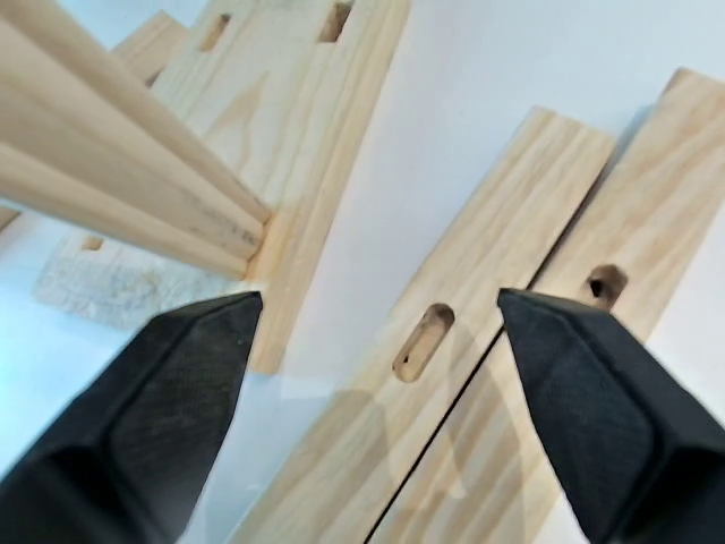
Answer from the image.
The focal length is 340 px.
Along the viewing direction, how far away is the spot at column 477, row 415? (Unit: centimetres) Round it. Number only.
11
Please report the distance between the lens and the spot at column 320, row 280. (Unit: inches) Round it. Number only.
6
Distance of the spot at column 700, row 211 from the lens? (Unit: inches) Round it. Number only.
4
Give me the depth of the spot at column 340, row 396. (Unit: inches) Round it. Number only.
5
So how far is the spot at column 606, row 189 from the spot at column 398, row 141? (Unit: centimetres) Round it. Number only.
10
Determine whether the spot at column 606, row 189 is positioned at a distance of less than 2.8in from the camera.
no
